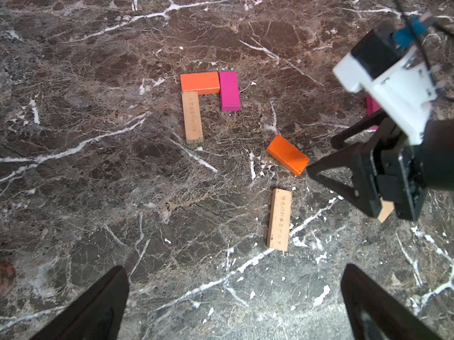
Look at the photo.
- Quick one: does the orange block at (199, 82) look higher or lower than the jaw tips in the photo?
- higher
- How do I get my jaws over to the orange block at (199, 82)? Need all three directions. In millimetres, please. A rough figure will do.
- left by 51 mm, up by 24 mm and forward by 290 mm
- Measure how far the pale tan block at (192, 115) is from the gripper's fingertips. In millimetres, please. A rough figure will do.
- 259 mm
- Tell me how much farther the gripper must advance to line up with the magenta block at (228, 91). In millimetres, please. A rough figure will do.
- 287 mm
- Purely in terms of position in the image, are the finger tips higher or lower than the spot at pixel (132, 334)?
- higher
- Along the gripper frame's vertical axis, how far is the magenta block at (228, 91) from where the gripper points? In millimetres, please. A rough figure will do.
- up by 12 mm
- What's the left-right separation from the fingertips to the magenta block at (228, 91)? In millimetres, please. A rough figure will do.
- left by 6 mm
